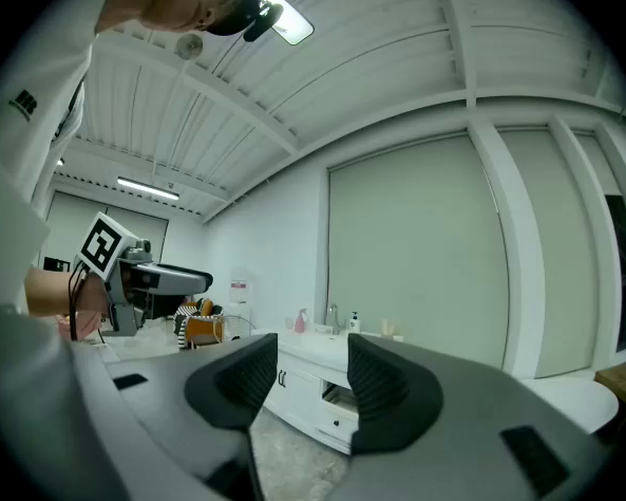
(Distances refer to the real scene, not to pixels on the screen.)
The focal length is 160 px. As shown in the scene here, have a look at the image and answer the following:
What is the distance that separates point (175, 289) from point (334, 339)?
1.183m

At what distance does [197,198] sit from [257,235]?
7.532ft

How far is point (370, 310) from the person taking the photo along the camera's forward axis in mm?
1316

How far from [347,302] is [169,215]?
488.1 centimetres

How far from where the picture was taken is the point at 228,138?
1.744 meters

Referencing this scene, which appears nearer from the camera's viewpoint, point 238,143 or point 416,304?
point 416,304

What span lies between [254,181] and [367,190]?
5.834 feet

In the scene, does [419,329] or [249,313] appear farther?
[249,313]

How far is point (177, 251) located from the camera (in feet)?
11.536

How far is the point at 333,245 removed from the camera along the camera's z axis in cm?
166.9

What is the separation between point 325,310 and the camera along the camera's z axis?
5.201 feet

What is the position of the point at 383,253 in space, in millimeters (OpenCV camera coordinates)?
(626, 23, 1350)

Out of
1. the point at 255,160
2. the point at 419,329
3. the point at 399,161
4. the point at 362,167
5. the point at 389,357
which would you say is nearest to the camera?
the point at 389,357

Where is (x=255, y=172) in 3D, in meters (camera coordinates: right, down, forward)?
(-0.938, -1.288, 2.411)

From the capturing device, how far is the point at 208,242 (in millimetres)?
3792

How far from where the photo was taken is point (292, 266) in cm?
172.7

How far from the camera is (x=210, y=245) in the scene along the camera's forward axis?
143.01 inches

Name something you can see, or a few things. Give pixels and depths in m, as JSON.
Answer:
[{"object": "vanity", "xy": [324, 351], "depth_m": 0.868}]
